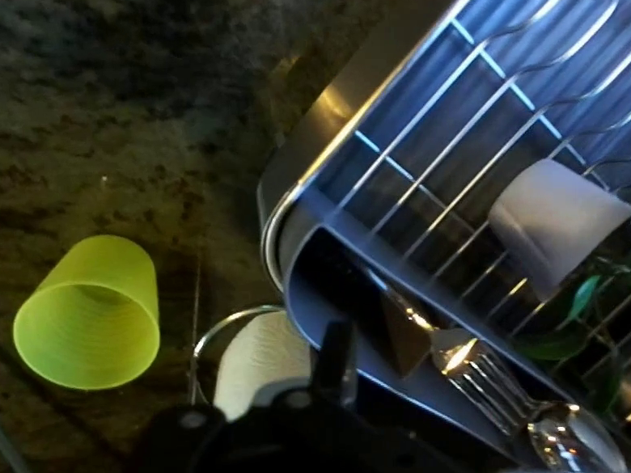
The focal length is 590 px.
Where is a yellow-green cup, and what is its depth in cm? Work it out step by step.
Position in the image: (86, 326)
Endpoints: (48, 379), (150, 258)
Size in pixels = √((150 − 48)² + (379 − 258)²) = 158 px
Physical size ≈ 9.7 cm
Distance = focal length × physical size ÷ size in pixels = 590 × 9.7 ÷ 158 = 36.2 cm
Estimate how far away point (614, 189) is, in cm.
43.0
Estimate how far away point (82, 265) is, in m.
0.35
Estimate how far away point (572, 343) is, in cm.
38.5
